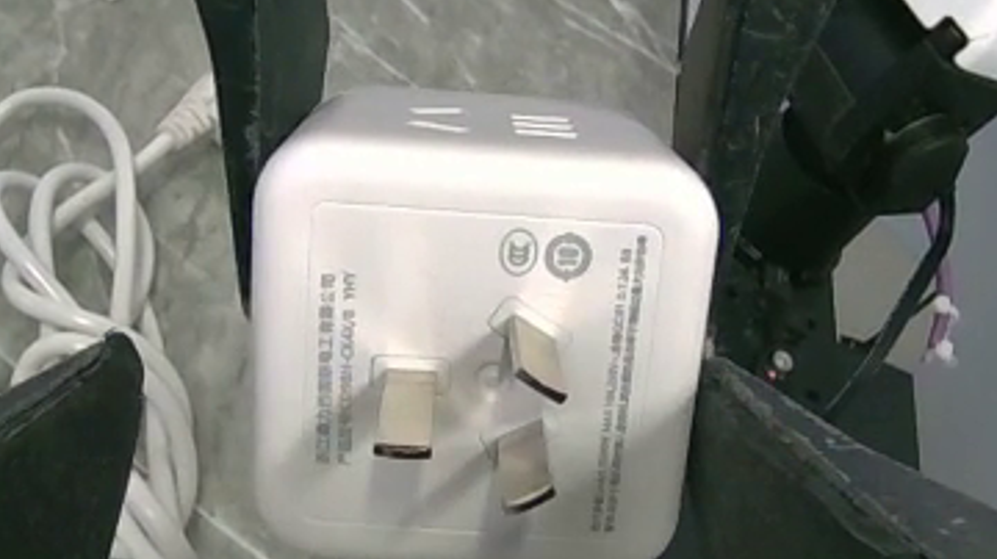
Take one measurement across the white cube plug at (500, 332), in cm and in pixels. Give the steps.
Actual size ≈ 5.5 cm
Edges: (254, 314), (701, 347)
Size in the image = √((701 - 254)² + (347 - 314)²) = 448 px
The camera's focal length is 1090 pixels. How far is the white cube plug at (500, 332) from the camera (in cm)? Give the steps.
Distance from the camera = focal length × actual size / size in the image = 1090 × 5.5 / 448 = 13.4 cm
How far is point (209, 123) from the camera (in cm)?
42.1
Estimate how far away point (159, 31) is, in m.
0.480
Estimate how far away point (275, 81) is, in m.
0.155
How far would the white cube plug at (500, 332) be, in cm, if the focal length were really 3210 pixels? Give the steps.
Distance from the camera = focal length × actual size / size in the image = 3210 × 5.5 / 448 = 39.4 cm
